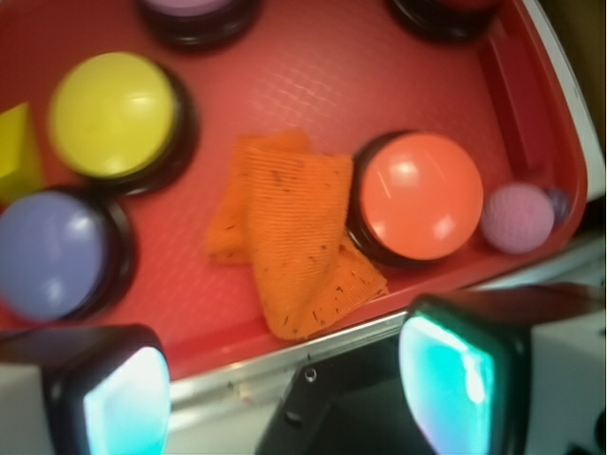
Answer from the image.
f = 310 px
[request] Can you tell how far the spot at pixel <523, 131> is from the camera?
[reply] 198 mm.
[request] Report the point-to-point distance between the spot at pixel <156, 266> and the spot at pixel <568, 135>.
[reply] 299 mm.
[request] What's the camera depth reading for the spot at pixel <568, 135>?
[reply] 202 mm.
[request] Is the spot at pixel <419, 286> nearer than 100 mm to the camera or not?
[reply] No.
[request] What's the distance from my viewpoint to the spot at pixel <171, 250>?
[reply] 202 mm.
